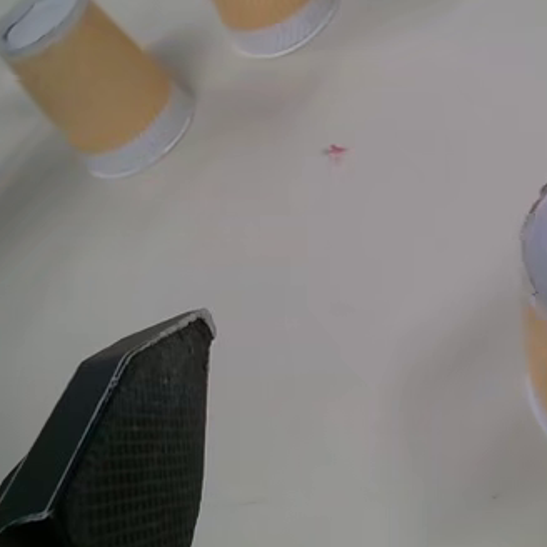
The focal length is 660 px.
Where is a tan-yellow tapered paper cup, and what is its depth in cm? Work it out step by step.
Position in the image: (102, 90)
Edge pixels: (50, 117), (132, 40)
Size in pixels = √((132 - 50)² + (117 - 40)²) = 112 px
Physical size ≈ 5.8 cm
Distance = focal length × physical size / size in pixels = 660 × 5.8 / 112 = 34.2 cm
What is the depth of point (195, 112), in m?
0.375
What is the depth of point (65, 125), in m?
0.337
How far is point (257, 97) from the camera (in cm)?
36.7
